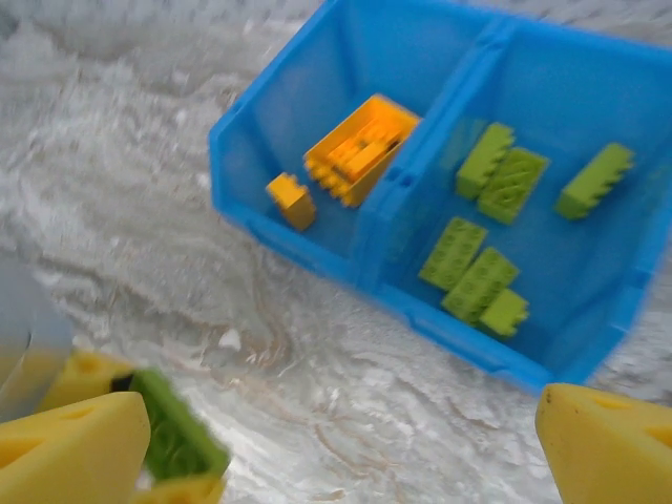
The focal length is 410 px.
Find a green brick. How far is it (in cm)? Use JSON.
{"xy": [460, 240], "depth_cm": 34.9}
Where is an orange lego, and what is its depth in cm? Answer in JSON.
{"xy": [292, 198], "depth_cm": 35.4}
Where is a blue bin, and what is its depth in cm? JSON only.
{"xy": [574, 91], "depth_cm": 32.3}
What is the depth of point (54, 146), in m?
0.510
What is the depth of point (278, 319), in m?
0.362
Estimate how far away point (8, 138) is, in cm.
53.2
